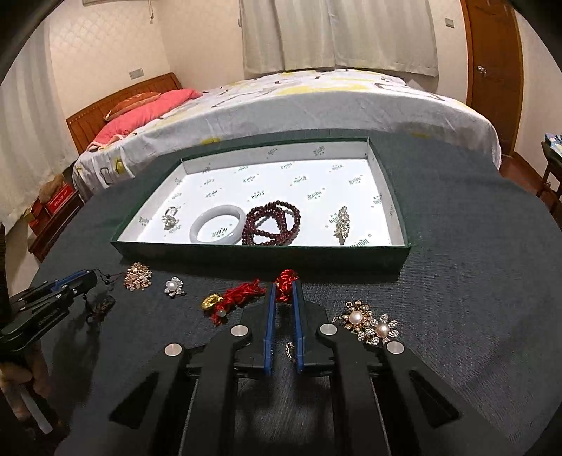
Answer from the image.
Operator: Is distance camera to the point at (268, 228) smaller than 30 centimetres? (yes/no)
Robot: Yes.
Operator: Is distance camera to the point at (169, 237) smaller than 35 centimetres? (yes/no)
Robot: Yes.
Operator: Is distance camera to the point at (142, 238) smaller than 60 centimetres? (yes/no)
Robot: Yes.
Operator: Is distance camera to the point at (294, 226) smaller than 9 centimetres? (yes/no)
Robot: No.
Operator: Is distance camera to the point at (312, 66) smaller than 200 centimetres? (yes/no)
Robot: Yes.
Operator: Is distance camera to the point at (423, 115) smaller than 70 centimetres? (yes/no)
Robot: Yes.
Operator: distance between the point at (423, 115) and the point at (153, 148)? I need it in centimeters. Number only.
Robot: 85.3
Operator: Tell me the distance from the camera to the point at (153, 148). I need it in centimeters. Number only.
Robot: 63.7
